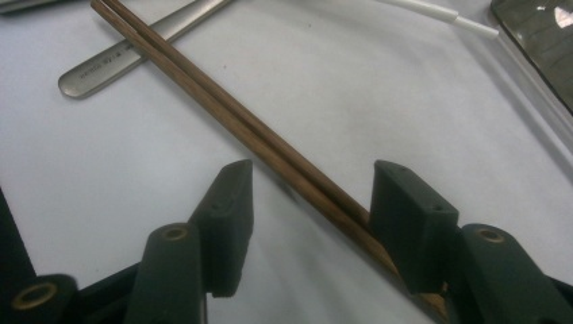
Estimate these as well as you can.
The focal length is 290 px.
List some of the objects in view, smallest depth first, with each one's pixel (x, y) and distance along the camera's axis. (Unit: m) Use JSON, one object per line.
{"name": "brown wooden chopstick", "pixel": [316, 188], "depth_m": 0.121}
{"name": "metal spoon", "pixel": [100, 70], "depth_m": 0.123}

